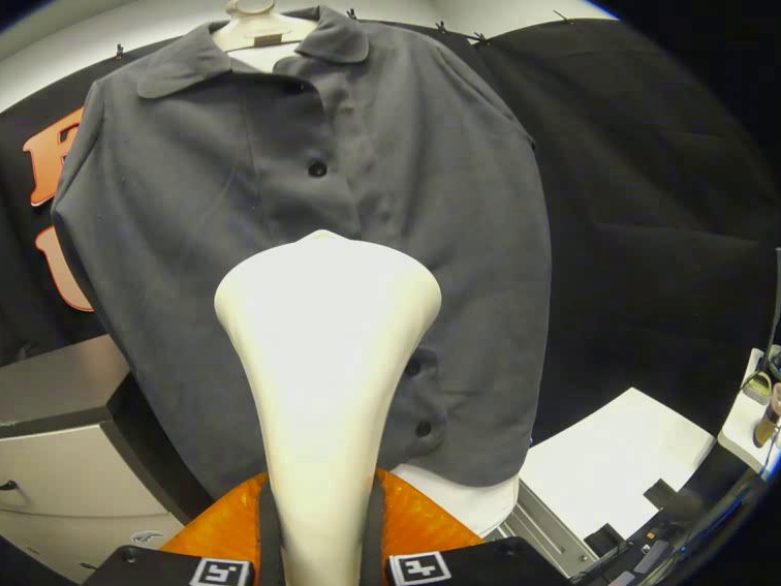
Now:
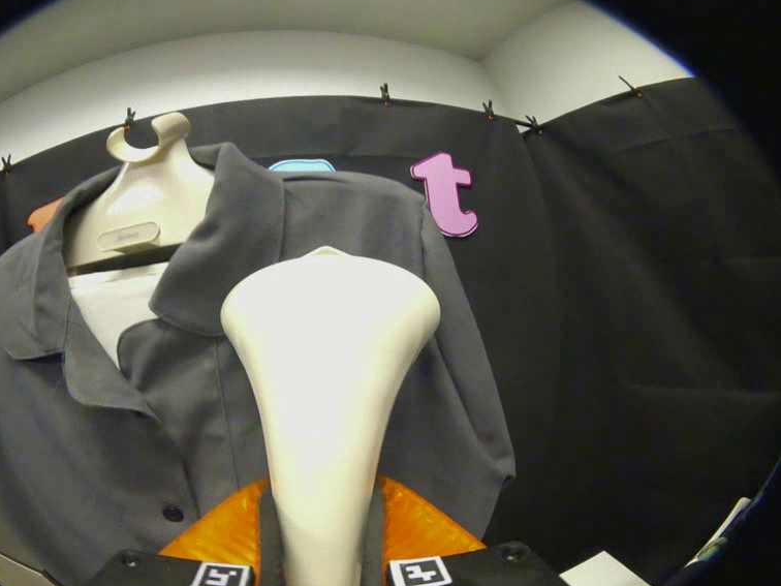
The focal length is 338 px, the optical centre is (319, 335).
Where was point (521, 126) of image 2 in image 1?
[471, 39]
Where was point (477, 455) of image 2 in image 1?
[515, 136]
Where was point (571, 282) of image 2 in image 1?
[535, 154]
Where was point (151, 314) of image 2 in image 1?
[297, 63]
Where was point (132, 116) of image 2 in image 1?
[122, 50]
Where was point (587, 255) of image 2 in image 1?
[545, 133]
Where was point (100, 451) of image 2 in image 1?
[257, 140]
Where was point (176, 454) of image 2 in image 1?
[329, 130]
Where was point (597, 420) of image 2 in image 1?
[583, 268]
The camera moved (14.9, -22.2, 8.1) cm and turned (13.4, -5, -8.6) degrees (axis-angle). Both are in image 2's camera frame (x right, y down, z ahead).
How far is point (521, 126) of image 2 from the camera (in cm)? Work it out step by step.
Match in image 1: (471, 39)
Lens distortion: too large to triangulate
Estimated depth ≈ 90.8 cm
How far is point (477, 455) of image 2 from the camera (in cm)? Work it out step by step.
Match in image 1: (515, 136)
Lens distortion: too large to triangulate
Estimated depth ≈ 18.1 cm
